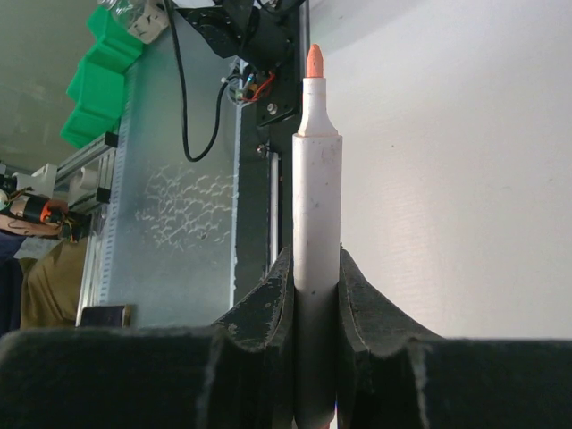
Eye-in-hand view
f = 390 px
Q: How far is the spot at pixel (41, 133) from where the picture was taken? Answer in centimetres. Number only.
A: 193.8
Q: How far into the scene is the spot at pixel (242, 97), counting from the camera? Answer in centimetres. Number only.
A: 53.3
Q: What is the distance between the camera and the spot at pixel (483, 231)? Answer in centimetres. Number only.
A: 29.9
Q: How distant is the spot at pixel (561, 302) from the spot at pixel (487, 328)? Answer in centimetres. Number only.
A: 5.5
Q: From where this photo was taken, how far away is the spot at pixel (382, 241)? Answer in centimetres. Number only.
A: 36.1
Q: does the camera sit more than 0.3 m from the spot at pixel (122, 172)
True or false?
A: True.
